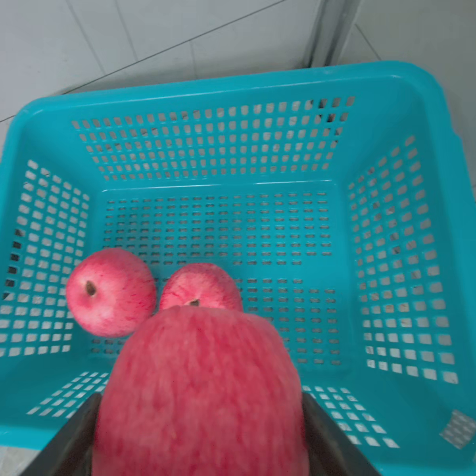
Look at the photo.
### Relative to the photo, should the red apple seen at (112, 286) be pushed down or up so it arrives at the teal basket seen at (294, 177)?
up

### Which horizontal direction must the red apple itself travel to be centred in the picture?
right

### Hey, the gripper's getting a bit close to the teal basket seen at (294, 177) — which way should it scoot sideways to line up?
right

